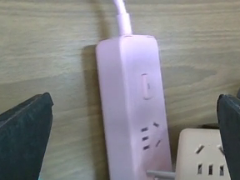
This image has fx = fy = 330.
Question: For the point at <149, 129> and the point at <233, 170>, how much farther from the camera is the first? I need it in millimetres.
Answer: 105 mm

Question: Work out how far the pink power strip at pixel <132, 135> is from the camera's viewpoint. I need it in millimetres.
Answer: 227 mm

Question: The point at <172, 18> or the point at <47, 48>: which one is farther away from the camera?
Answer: the point at <172, 18>

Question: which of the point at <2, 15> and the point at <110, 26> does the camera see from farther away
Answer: the point at <110, 26>

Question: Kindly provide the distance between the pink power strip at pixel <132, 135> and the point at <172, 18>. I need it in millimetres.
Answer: 117 mm

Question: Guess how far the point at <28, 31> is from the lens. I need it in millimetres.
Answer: 233 mm

